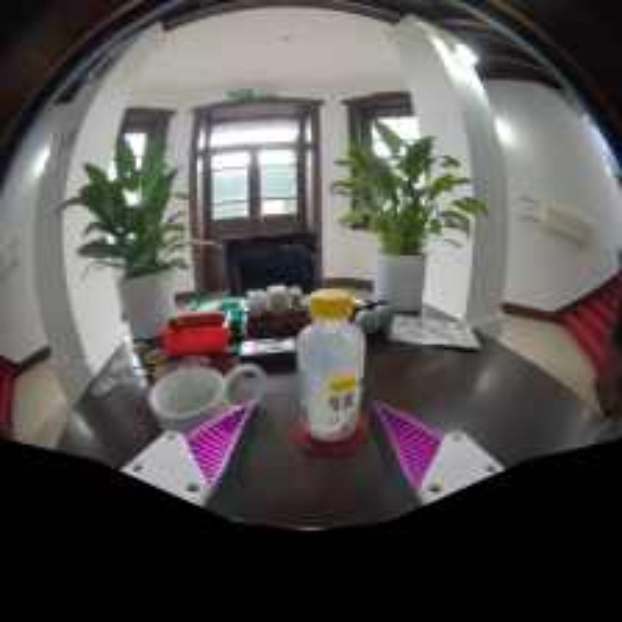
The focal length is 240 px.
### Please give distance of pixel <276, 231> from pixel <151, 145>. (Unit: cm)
342.4

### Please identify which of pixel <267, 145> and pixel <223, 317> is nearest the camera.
pixel <223, 317>

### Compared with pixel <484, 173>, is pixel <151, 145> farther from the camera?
no

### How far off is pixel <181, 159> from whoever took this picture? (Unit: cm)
271.5

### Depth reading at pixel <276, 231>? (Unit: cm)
366.5

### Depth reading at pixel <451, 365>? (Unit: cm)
38.6

